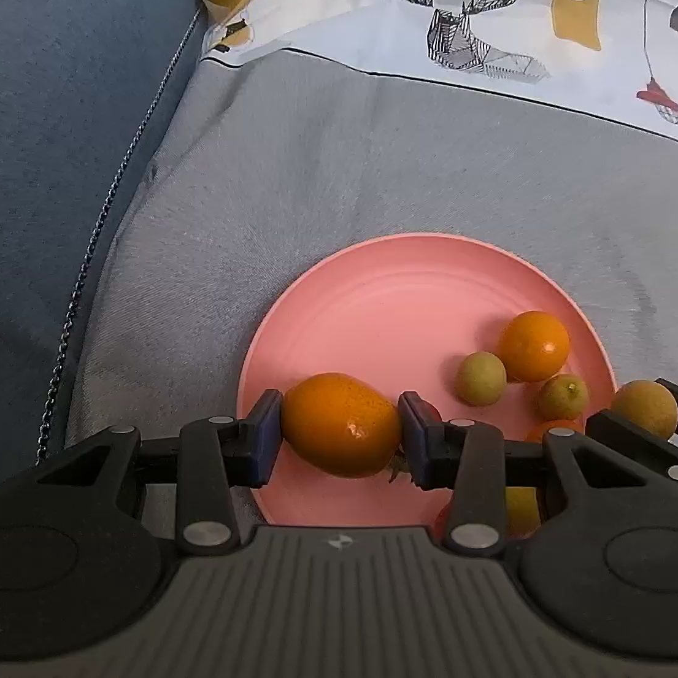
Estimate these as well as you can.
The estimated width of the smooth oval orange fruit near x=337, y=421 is 1.5in.
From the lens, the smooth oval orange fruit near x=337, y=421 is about 5.0in away.
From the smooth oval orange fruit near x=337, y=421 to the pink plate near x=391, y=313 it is 5.0in.
